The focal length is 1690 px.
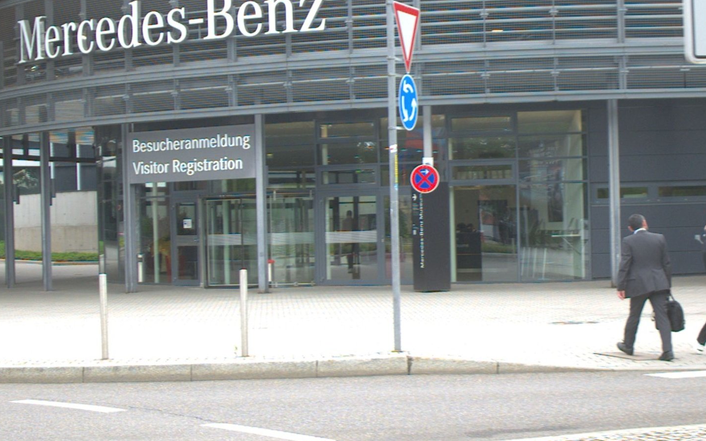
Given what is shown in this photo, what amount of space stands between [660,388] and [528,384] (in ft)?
4.06

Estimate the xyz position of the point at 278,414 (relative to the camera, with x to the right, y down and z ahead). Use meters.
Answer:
(-0.61, 1.59, 13.88)

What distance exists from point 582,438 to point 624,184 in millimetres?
27116

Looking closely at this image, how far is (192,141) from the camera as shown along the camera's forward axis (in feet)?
128

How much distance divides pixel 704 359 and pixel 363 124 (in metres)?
23.2

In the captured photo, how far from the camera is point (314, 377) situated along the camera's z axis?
1668 centimetres

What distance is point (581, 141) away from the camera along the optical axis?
133ft

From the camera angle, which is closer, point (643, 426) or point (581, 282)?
point (643, 426)

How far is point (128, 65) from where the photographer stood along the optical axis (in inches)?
1510

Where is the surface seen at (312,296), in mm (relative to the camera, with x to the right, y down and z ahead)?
(-823, 1548, 34489)

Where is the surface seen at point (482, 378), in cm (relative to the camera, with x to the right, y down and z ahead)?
(127, 155, 1663)

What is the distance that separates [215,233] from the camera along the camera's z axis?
40558mm

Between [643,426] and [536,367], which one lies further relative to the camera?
[536,367]

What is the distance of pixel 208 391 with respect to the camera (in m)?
16.0

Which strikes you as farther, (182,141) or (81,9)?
(81,9)

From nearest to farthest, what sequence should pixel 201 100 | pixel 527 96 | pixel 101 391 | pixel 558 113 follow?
pixel 101 391, pixel 527 96, pixel 201 100, pixel 558 113

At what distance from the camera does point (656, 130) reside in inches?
1524

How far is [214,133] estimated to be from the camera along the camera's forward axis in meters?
38.6

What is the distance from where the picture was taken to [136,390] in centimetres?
1622

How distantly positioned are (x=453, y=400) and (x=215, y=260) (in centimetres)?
2625

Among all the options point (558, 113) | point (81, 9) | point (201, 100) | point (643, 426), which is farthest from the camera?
point (81, 9)

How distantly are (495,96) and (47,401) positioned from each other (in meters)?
20.6

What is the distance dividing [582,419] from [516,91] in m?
22.0
